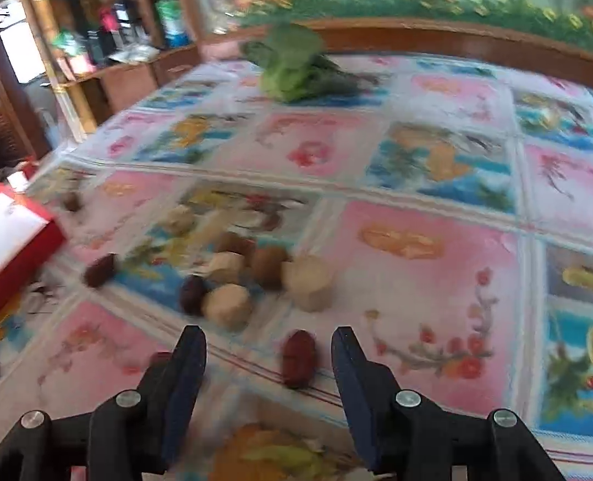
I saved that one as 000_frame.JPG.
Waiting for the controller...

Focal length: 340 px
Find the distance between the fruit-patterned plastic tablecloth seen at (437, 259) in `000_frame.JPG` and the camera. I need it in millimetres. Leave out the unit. 193
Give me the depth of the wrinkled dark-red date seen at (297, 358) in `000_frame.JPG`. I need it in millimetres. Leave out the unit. 148
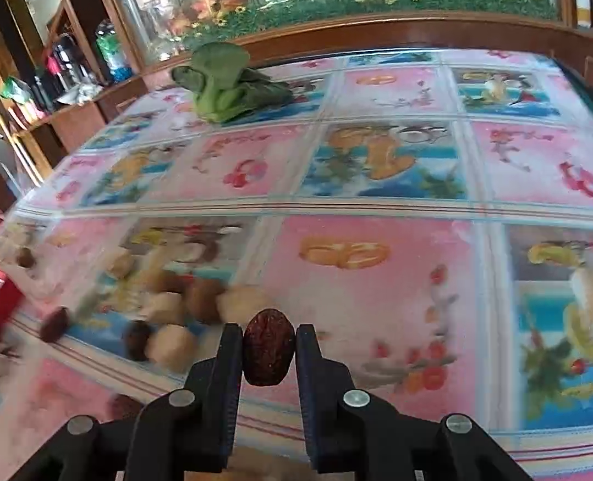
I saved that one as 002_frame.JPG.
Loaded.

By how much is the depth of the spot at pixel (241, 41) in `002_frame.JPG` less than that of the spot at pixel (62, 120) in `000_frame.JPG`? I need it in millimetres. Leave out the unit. 720
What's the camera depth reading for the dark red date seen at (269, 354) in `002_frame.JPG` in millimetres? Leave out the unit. 108
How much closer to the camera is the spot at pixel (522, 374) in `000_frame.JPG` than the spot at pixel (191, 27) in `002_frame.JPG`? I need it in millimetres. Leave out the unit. 1016
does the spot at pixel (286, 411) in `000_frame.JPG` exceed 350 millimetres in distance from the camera no
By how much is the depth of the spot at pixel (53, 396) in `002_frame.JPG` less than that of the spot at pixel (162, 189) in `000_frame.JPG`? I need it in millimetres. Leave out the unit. 144
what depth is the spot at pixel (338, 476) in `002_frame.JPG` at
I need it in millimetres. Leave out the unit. 112
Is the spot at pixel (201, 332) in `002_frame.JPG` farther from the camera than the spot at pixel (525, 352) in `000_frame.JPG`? yes
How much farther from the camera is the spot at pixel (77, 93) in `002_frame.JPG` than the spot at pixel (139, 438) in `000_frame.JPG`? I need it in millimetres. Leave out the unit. 1182
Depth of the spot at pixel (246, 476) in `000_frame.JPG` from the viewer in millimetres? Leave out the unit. 120
